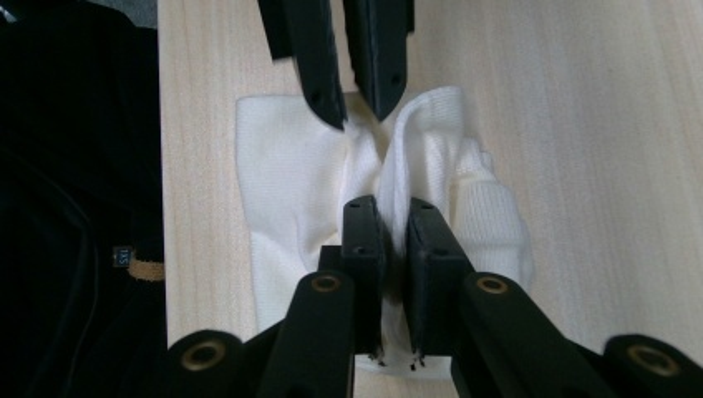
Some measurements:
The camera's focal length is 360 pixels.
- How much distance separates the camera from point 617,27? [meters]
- 0.13m
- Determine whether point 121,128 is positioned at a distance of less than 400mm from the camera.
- yes
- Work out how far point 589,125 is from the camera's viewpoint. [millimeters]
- 124mm
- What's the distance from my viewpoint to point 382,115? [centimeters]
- 9cm
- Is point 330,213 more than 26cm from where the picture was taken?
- no
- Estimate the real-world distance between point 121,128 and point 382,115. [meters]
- 0.21m
